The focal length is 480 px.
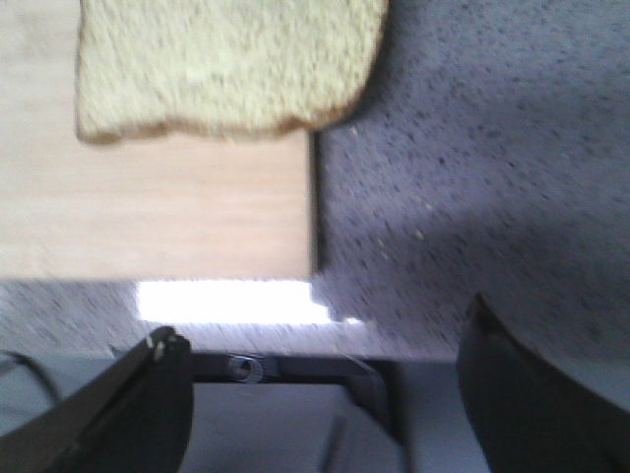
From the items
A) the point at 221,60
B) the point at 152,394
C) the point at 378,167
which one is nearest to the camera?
the point at 152,394

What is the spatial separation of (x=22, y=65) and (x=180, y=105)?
0.336 ft

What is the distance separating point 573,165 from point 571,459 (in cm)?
18.3

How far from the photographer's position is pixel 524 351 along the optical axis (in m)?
0.094

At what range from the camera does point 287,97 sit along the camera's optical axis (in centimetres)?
20.8

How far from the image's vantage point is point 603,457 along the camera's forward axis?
6.2 centimetres

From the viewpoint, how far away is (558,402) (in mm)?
77

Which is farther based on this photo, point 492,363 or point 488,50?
point 488,50

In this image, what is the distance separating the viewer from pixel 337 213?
239mm

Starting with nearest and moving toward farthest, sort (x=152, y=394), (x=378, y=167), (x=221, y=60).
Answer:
(x=152, y=394)
(x=221, y=60)
(x=378, y=167)

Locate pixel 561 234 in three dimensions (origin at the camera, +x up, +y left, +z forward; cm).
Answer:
(-0.4, -11.3, 22.0)

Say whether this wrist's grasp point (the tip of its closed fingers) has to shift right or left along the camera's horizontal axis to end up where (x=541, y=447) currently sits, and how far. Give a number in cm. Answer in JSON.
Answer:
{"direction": "right", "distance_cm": 3.3}

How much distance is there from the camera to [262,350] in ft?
0.804

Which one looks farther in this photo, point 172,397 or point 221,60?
point 221,60

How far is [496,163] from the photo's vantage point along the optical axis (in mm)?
226

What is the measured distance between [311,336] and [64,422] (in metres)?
0.172

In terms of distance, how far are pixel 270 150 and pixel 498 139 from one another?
10.6 centimetres

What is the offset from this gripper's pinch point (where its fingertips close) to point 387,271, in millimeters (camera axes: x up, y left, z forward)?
(10, -33, 118)

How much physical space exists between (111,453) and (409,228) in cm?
17.7

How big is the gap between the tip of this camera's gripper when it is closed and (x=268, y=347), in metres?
0.134

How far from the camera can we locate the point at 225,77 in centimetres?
21.4

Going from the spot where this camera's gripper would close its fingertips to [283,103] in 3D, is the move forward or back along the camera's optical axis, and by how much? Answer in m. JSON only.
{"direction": "forward", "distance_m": 0.092}

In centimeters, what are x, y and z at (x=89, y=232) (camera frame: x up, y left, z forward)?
(-0.4, 11.2, 24.5)

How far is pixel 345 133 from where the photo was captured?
239 millimetres

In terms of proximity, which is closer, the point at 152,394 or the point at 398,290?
the point at 152,394

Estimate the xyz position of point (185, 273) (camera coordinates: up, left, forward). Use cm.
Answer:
(-2.3, 6.1, 23.6)
